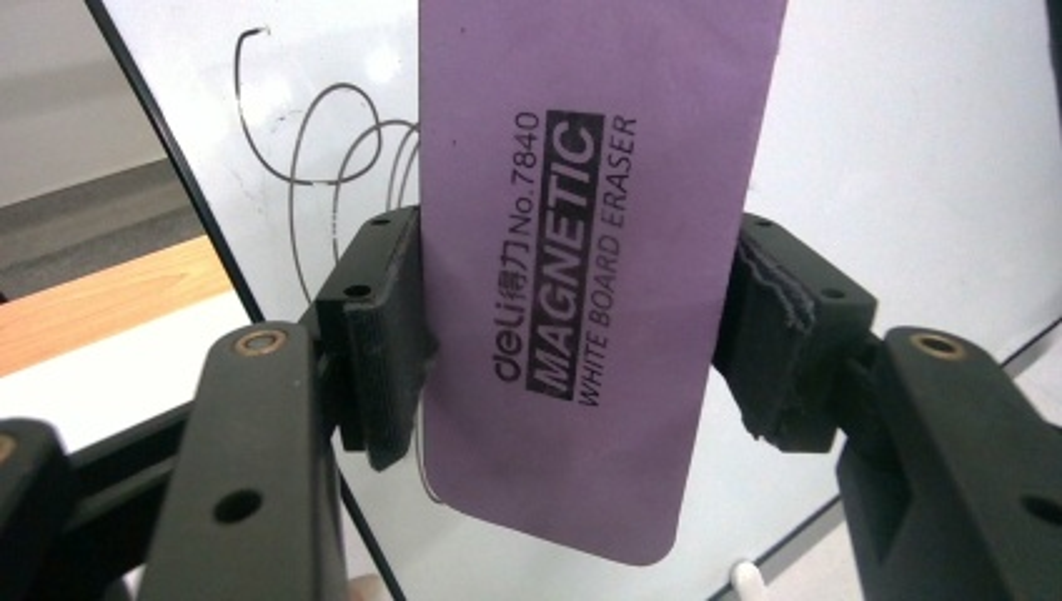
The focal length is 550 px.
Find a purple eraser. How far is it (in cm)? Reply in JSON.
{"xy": [592, 98], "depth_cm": 8.6}
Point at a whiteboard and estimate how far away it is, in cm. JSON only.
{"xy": [907, 169], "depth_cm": 24.0}
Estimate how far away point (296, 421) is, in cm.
6.2
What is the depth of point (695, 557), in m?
0.207
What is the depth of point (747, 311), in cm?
9.2
